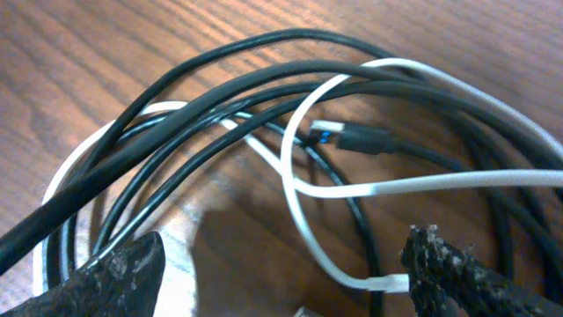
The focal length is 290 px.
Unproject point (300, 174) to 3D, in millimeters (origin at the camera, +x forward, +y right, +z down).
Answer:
(124, 9, 8)

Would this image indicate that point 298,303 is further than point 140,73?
No

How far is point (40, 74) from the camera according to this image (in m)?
0.133

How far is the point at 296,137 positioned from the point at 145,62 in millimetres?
80

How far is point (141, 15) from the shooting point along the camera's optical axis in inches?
5.49

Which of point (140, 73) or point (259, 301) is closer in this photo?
point (259, 301)

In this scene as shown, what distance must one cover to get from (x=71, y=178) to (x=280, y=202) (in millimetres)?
91

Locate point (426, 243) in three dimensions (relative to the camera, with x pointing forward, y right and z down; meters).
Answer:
(0.085, 0.044, 0.026)

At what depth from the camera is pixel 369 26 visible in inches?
5.47

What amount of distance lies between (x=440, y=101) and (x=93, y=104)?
156mm

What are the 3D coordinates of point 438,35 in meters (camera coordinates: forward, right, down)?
(0.138, 0.078, -0.059)

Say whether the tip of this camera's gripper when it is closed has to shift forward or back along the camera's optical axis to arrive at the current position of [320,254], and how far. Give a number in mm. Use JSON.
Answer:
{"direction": "forward", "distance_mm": 18}

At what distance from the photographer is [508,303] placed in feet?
0.181

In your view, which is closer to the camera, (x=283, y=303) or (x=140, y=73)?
(x=283, y=303)

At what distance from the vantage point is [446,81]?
0.432 feet

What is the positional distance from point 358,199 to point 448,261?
0.050 metres

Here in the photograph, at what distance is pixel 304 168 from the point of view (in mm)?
124

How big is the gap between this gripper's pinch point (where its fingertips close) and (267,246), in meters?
0.023

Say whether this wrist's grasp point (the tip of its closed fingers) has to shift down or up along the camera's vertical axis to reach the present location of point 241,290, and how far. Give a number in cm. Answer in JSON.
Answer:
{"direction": "down", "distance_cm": 1.8}

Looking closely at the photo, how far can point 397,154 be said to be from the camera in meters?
0.126

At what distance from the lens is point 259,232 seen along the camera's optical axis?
119mm

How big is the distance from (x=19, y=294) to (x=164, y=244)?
5.9cm

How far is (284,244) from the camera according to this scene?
118 millimetres

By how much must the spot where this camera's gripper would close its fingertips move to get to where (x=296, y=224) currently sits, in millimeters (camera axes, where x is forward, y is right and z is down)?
(24, 7, -7)

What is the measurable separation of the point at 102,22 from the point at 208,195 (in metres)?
0.101
